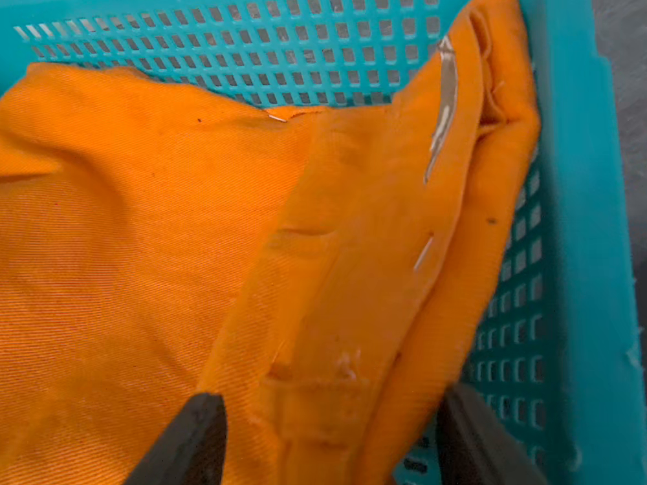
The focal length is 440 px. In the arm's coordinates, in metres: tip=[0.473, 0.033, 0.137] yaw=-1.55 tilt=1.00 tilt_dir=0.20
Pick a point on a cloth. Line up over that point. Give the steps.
Cloth: at (161, 242)
Where the gripper would land: (406, 437)
Error right in the image ≈ -0.116 m
Error up in the image ≈ 0.083 m
Image right, in the arm's axes = (cos(yaw), sin(yaw)) = (cos(-1.55), sin(-1.55)) = (0.021, -1.000)
Image up, in the arm's axes = (-sin(yaw), cos(yaw)) = (1.000, 0.021)
Move = error right × image right + error up × image up = -0.116 × (0.021, -1.000) + 0.083 × (1.000, 0.021) = (0.081, 0.118) m
New position = tip + move = (0.473, 0.033) + (0.081, 0.118) = (0.554, 0.151) m
Distance to move = √(0.081² + 0.118²) = 0.143 m
Lined up before the move (within 0.02 m)? 0.143 ≥ 0.02, so no
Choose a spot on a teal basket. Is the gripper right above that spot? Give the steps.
Teal basket: at (312, 24)
Where the gripper would land: (406, 437)
Error right in the image ≈ -0.022 m
Error up in the image ≈ 0.162 m
Image right, in the arm's axes = (cos(yaw), sin(yaw)) = (cos(-1.55), sin(-1.55)) = (0.021, -1.000)
Image up, in the arm's axes = (-sin(yaw), cos(yaw)) = (1.000, 0.021)
Move = error right × image right + error up × image up = -0.022 × (0.021, -1.000) + 0.162 × (1.000, 0.021) = (0.162, 0.025) m
New position = tip + move = (0.473, 0.033) + (0.162, 0.025) = (0.635, 0.058) m
Distance to move = √(0.162² + 0.025²) = 0.164 m
Lined up (within 0.02 m)? 0.164 ≥ 0.02, so no
